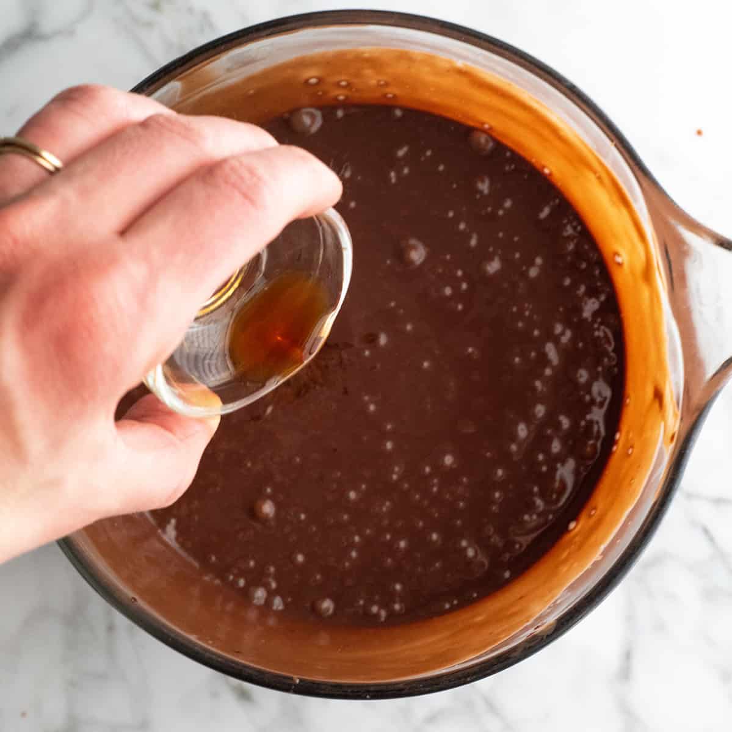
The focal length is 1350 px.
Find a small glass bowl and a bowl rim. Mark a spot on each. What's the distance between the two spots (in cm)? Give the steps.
Small glass bowl: pixel (217, 318), depth ≈ 36.0 cm
Bowl rim: pixel (591, 593), depth ≈ 35.5 cm
Gap in the image plane ≈ 12.3 cm
Depth gap = 36.0 - 35.5 = 0.5 cm
Straight-line distance = √(gap in the image plane² + depth gap²) = √(12.3² + 0.5²) = 12.3 cm
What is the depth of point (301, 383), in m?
0.376
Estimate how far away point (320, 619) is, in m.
0.382
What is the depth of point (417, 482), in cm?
37.7
